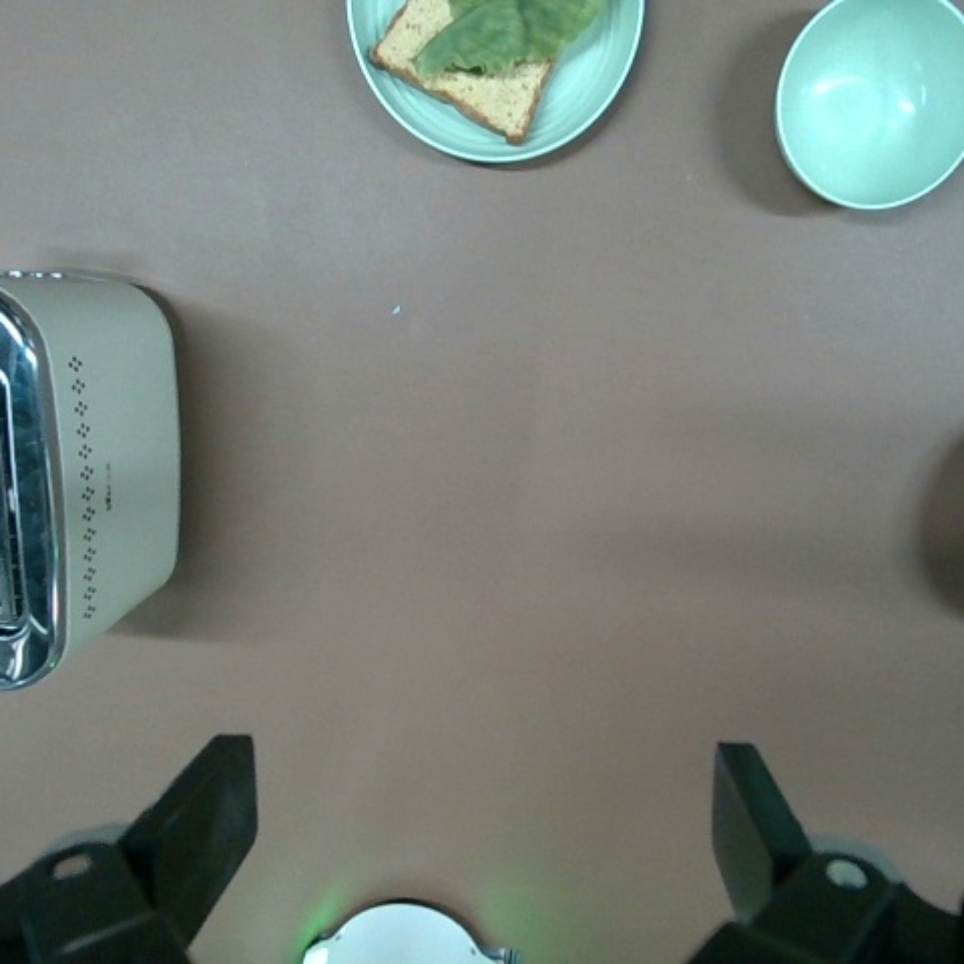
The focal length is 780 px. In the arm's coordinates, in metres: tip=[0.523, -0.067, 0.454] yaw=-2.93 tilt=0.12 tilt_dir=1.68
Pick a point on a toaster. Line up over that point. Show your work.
Toaster: at (31, 380)
Where the gripper would land: (528, 449)
Gap right in the picture ≈ -0.269 m
Gap up in the picture ≈ 0.072 m
Picture right, in the arm's axes = (cos(yaw), sin(yaw)) = (cos(-2.93), sin(-2.93)) = (-0.978, -0.210)
Picture up, in the arm's axes = (-sin(yaw), cos(yaw)) = (0.210, -0.978)
Move = gap right × picture right + gap up × picture up = -0.269 × (-0.978, -0.210) + 0.072 × (0.210, -0.978) = (0.278, -0.014) m
Goal = tip + move = (0.523, -0.067) + (0.278, -0.014) = (0.801, -0.081) m
Distance to move = √(0.278² + (-0.014)²) = 0.278 m
Lined up to begin with (within 0.02 m)? 0.278 ≥ 0.02, so no
